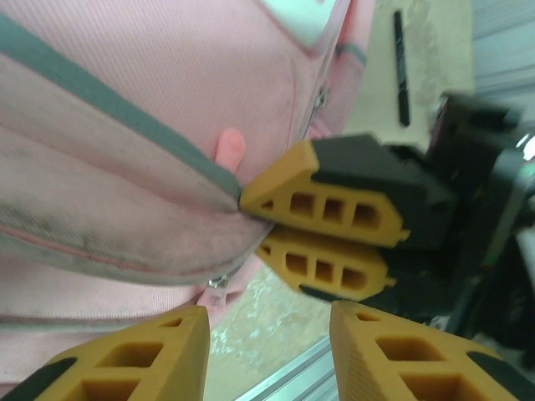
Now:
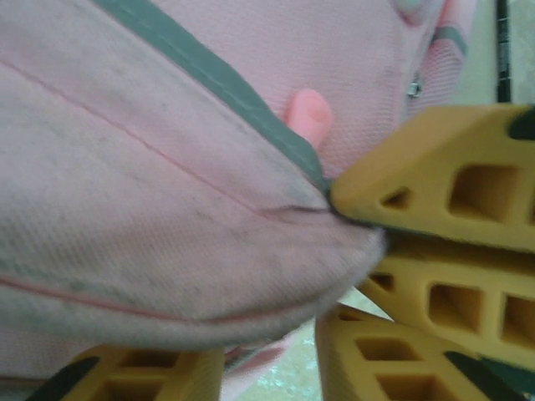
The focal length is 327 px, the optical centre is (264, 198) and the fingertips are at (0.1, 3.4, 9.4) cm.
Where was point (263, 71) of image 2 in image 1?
[201, 122]
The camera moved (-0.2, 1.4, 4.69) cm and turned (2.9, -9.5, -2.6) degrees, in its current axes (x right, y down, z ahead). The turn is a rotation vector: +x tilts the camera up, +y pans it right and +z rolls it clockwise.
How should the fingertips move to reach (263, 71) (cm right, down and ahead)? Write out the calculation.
Match in image 1: (201, 122)
Lens distortion: small
Corrected for the turn = (201, 122) rotated by (-2.9, 9.5, 2.6) degrees = (259, 139)
Parallax in y = 139 − 71 = 68 px
Pixels from centre = 139 − 198 = -59 px
Depth = (focal length × move down − pixels from centre × move ahead) ÷ parallax = (327 × 1.4 − (-59) × 4.69) ÷ 68 = (457.8 − (-276.71)) ÷ 68 = 734.51 ÷ 68 = 10.8 cm
Right of the camera = (x − centre x) × depth ÷ focal length = (263 − 264) × 10.8 ÷ 327 = 0.0 cm
Down from the camera = (y − centre y) × depth ÷ focal length = (71 − 198) × 10.8 ÷ 327 = -4.2 cm
From the fingertips = (right, down, depth) − fingertips = (0.0, -4.2, 10.8) − (0.1, 3.4, 9.4) = (-0.1, -7.6, 1.4) cm
Between the fingers? no
